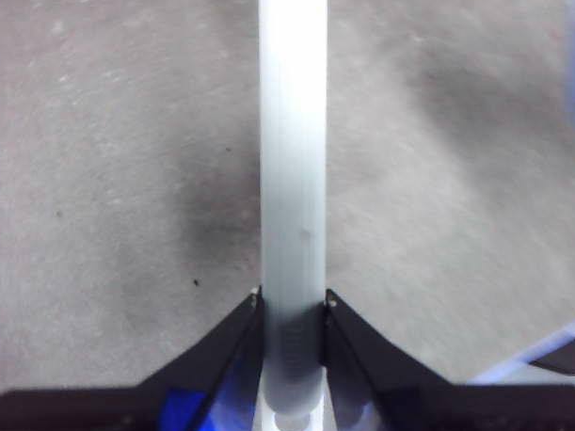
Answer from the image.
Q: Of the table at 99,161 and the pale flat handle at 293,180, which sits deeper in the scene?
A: The table.
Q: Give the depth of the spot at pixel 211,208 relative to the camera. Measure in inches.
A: 14.0 inches.
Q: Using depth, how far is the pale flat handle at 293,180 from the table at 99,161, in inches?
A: 11.9 inches.
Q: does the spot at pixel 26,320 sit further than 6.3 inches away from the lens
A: Yep.
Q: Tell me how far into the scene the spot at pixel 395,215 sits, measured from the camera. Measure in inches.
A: 14.4 inches.
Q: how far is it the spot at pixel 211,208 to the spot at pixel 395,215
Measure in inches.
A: 6.2 inches.
